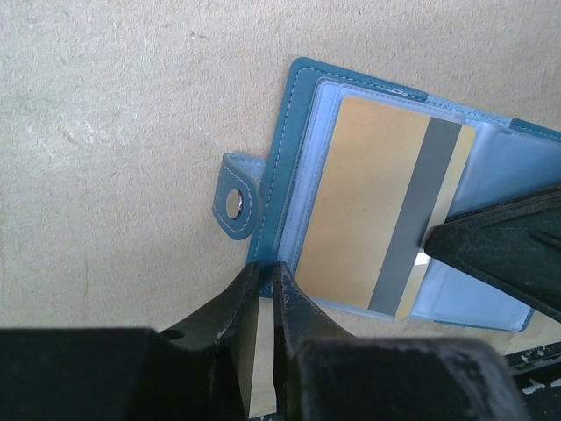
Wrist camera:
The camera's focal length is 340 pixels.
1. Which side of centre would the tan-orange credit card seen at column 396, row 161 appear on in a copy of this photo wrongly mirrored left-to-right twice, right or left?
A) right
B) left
A
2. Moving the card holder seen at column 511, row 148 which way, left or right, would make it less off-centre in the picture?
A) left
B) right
A
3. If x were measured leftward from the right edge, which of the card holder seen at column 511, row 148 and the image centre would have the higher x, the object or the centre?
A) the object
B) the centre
B
